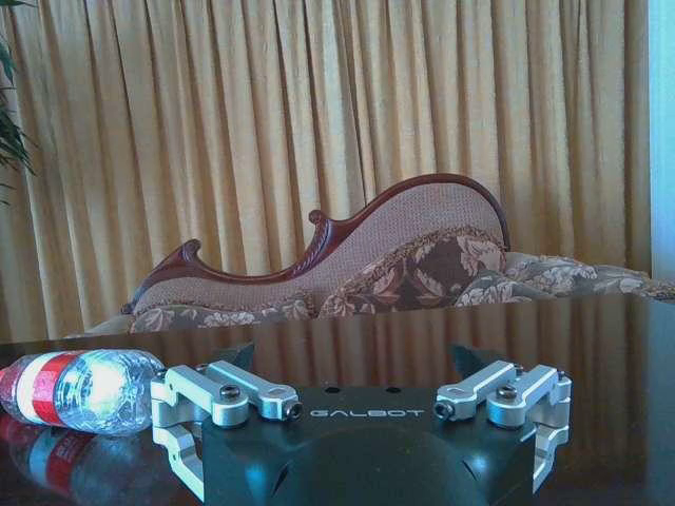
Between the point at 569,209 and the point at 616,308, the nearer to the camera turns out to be the point at 616,308.
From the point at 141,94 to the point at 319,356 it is 2.25 m.
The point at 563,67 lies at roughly 2.16 m from the camera.
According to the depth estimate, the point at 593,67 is 2.20 m from the camera.
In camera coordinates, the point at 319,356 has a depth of 0.48 m.
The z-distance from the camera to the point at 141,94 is 2.22 m.
